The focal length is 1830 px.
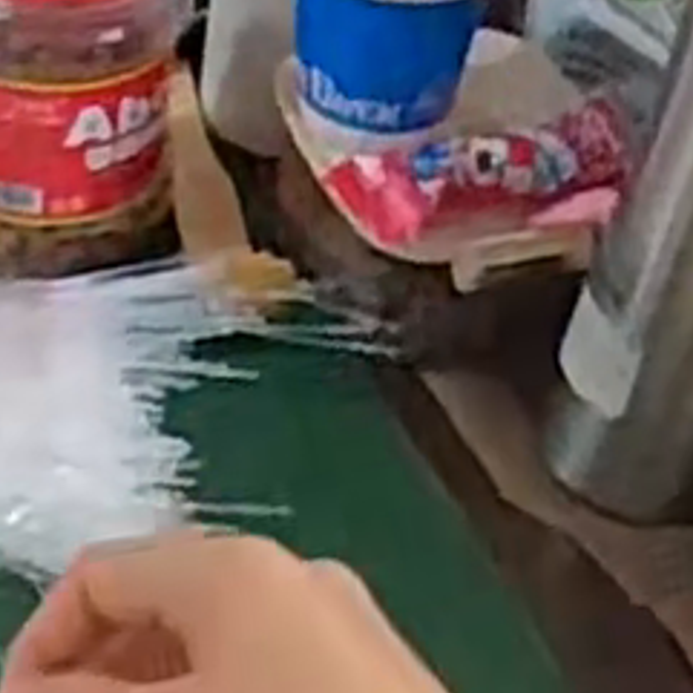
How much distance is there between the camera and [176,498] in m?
0.53

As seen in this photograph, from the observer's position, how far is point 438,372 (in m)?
0.62

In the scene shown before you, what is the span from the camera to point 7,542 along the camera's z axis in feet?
1.69

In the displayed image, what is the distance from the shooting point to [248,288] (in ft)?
1.96

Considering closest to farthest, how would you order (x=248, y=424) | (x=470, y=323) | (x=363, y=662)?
(x=363, y=662)
(x=248, y=424)
(x=470, y=323)

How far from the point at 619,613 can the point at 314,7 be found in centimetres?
21.6

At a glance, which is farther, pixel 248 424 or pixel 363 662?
pixel 248 424

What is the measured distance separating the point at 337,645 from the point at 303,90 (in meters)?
0.28

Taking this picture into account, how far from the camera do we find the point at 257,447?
1.823 feet

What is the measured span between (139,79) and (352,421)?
13.7cm

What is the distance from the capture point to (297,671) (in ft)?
1.25

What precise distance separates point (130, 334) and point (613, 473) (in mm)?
158

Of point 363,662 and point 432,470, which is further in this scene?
point 432,470

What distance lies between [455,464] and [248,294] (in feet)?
0.28

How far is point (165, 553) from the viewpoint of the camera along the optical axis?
41.8 centimetres

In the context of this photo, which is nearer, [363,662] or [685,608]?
[363,662]

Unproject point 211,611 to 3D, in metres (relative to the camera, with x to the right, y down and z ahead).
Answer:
(-0.030, 0.058, 0.402)

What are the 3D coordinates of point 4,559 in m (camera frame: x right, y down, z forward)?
(-0.096, 0.060, 0.515)

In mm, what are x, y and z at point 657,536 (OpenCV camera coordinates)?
(97, 59, 584)

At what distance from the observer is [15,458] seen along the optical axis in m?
0.53

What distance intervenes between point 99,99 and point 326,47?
77 mm

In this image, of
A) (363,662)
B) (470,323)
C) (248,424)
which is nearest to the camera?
(363,662)

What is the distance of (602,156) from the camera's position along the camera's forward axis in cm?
59.8
